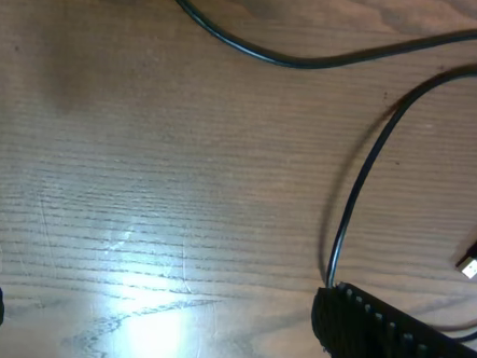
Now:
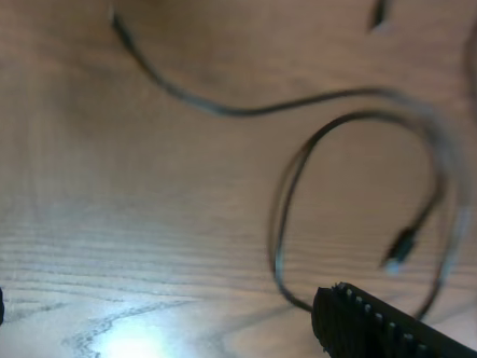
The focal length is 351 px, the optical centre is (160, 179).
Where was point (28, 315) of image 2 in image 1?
[21, 312]
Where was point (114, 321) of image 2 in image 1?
[124, 321]
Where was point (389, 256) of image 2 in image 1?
[468, 254]
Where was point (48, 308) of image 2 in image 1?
[45, 306]
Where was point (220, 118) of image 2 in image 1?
[275, 69]
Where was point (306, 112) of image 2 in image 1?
[397, 63]
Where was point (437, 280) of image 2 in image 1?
out of view
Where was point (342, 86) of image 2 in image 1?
[457, 24]
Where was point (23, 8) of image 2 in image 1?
out of view
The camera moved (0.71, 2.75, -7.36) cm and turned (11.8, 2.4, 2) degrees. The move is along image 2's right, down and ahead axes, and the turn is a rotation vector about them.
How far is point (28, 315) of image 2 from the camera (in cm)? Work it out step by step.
In image 1: (21, 312)
Lens distortion: small
Corrected for the turn = (21, 312) rotated by (-11.8, -2.4, -2) degrees = (-6, 413)
Shift in y = 413 - 315 = 98 px
Pixels from centre = 413 - 179 = 234 px
Depth = (focal length * move down - pixels from centre * move ahead) / shift = (351 * 2.75 - 234 * (-7.36)) / 98 = (965.25 - (-1722.24)) / 98 = 2687.49 / 98 = 27.4 cm
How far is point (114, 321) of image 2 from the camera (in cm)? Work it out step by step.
In image 1: (124, 321)
Lens distortion: small
Corrected for the turn = (124, 321) rotated by (-11.8, -2.4, -2) degrees = (111, 417)
Shift in y = 417 - 321 = 96 px
Pixels from centre = 417 - 179 = 238 px
Depth = (focal length * move down - pixels from centre * move ahead) / shift = (351 * 2.75 - 238 * (-7.36)) / 96 = (965.25 - (-1751.68)) / 96 = 2716.93 / 96 = 28.3 cm
